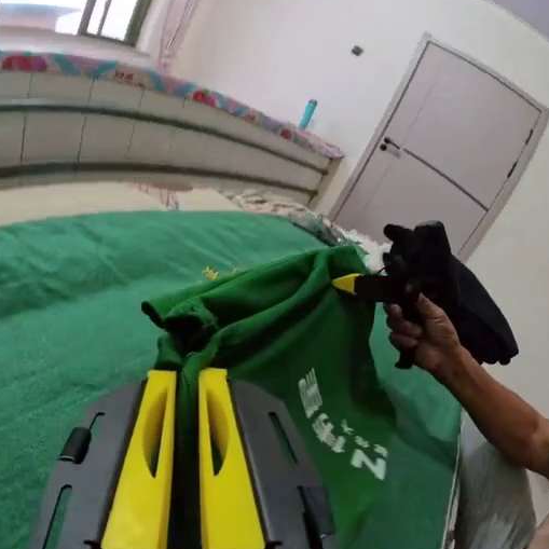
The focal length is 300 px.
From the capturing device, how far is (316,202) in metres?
2.907

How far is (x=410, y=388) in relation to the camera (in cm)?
56.1

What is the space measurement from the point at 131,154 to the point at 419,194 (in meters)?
2.222

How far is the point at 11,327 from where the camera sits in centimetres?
24.5

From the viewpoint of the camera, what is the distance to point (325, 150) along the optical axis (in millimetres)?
2584

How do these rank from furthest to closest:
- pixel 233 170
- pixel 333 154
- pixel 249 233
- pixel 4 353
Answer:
pixel 333 154 > pixel 233 170 > pixel 249 233 > pixel 4 353

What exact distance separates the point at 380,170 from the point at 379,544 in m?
2.787

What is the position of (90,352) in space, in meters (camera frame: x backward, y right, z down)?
(-0.268, -0.190, 0.072)

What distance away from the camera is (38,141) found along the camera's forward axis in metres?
0.850

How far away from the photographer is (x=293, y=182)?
251.0 centimetres

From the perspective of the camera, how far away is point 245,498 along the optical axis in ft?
0.199

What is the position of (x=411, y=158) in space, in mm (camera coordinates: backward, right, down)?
(-2506, 1174, -1029)

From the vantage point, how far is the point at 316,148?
2458 mm

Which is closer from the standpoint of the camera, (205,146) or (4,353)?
(4,353)

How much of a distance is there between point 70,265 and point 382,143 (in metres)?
2.783

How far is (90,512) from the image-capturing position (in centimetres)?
4.5

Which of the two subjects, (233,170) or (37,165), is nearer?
(37,165)

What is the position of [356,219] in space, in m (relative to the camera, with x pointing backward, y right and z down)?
(-2.774, 0.731, -0.507)

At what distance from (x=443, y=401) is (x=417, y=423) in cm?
16.8

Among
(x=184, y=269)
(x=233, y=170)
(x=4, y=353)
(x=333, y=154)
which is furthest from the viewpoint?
(x=333, y=154)

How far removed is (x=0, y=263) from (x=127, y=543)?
1.345 ft

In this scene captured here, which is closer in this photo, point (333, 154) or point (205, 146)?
point (205, 146)
